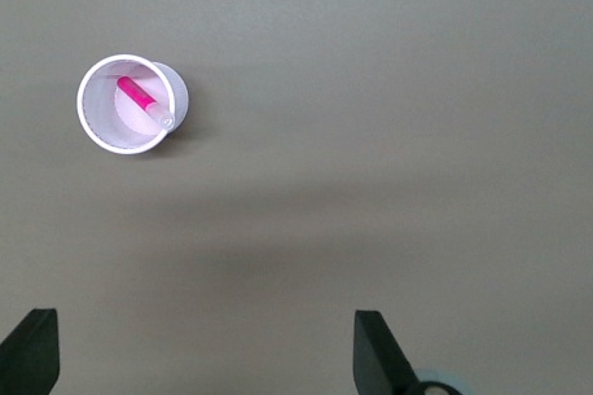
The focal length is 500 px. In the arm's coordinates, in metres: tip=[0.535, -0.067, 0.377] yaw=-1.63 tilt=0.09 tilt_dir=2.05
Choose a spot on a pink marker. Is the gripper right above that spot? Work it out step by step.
Pink marker: pixel (141, 97)
Going straight down, the gripper lands at: (258, 141)
Gap right in the picture ≈ -0.109 m
Gap up in the picture ≈ 0.054 m
Picture right, in the arm's axes = (cos(yaw), sin(yaw)) = (cos(-1.63), sin(-1.63)) = (-0.059, -0.998)
Picture up, in the arm's axes = (-sin(yaw), cos(yaw)) = (0.998, -0.059)
Move = gap right · picture right + gap up · picture up = -0.109 · (-0.059, -0.998) + 0.054 · (0.998, -0.059) = (0.060, 0.106) m
Target = tip + move = (0.535, -0.067) + (0.060, 0.106) = (0.595, 0.039) m
Distance to move = √(0.060² + 0.106²) = 0.122 m
Lined up (within 0.02 m)? 0.122 ≥ 0.02, so no
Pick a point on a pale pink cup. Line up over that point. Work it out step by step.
Pale pink cup: pixel (109, 124)
Going straight down, the gripper lands at: (258, 141)
Gap right in the picture ≈ -0.150 m
Gap up in the picture ≈ 0.025 m
Picture right, in the arm's axes = (cos(yaw), sin(yaw)) = (cos(-1.63), sin(-1.63)) = (-0.059, -0.998)
Picture up, in the arm's axes = (-sin(yaw), cos(yaw)) = (0.998, -0.059)
Move = gap right · picture right + gap up · picture up = -0.150 · (-0.059, -0.998) + 0.025 · (0.998, -0.059) = (0.034, 0.148) m
Target = tip + move = (0.535, -0.067) + (0.034, 0.148) = (0.569, 0.081) m
Distance to move = √(0.034² + 0.148²) = 0.152 m
Lined up to begin with (within 0.02 m)? 0.152 ≥ 0.02, so no
